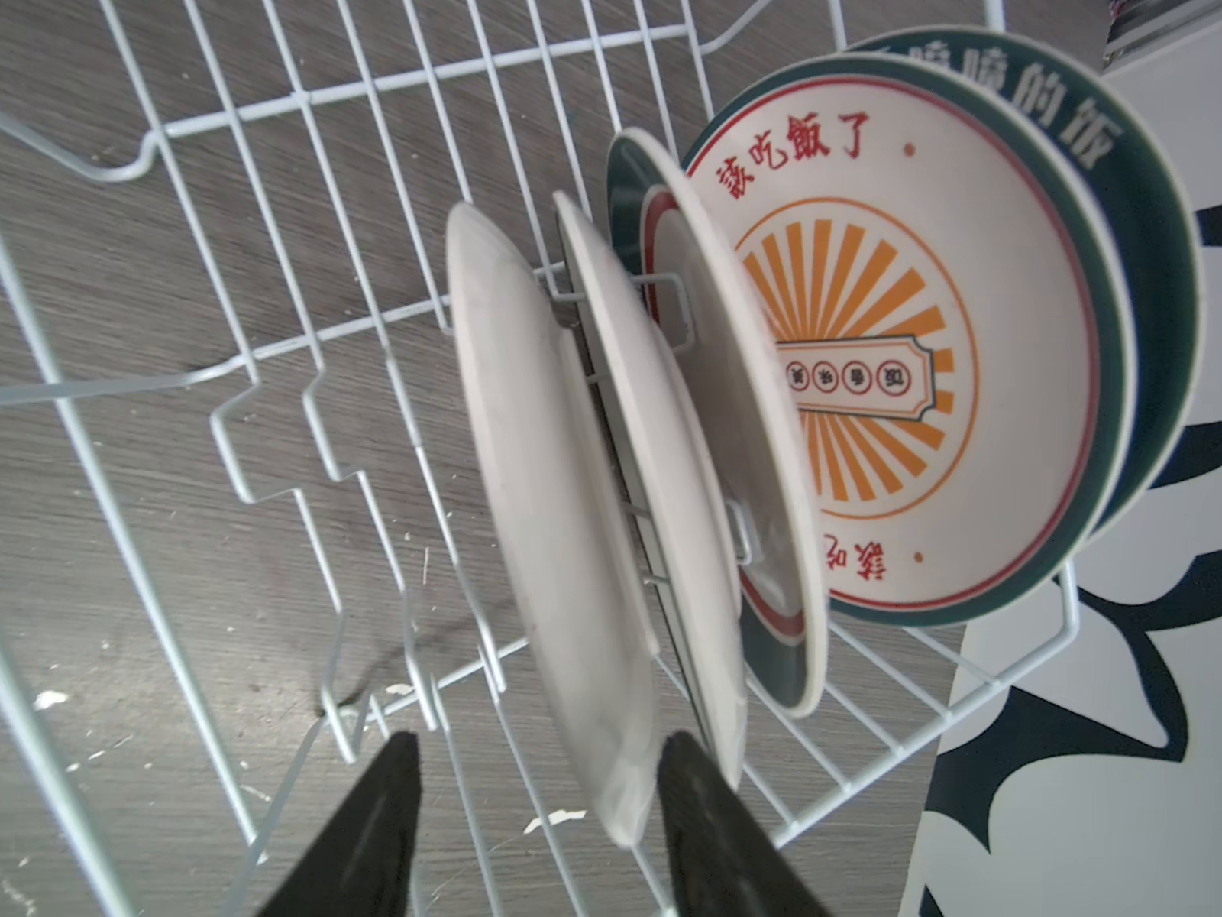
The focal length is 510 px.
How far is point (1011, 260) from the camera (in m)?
0.127
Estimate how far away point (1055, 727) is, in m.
0.362
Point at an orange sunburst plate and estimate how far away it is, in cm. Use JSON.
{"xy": [877, 357], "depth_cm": 16.1}
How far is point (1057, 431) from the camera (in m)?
0.126
